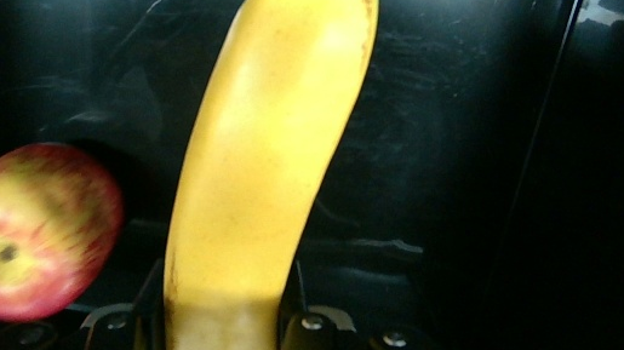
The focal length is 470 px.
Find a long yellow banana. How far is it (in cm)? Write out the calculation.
Position in the image: (264, 181)
Edges: (188, 143), (320, 183)
Size in pixels = sqrt((320 - 188)^2 + (183 - 143)^2) = 138 px
True size: about 3.4 cm
Depth = focal length * true size / size in pixels = 470 * 3.4 / 138 = 11.6 cm
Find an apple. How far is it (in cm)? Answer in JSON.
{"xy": [27, 231], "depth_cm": 18.3}
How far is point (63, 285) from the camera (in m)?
0.19
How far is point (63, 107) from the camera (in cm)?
24.0
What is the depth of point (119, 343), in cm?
10.8
